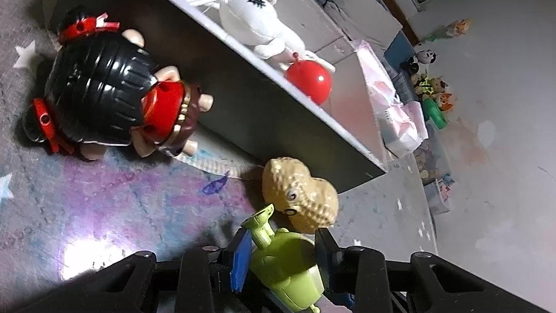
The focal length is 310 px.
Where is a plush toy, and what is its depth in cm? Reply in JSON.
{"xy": [310, 202], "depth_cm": 22.2}
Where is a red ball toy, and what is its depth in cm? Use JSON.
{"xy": [308, 76], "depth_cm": 28.3}
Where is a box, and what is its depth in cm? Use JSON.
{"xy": [260, 111], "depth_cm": 19.4}
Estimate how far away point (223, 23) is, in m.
0.253
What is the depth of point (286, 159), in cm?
22.2
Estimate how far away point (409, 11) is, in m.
2.606
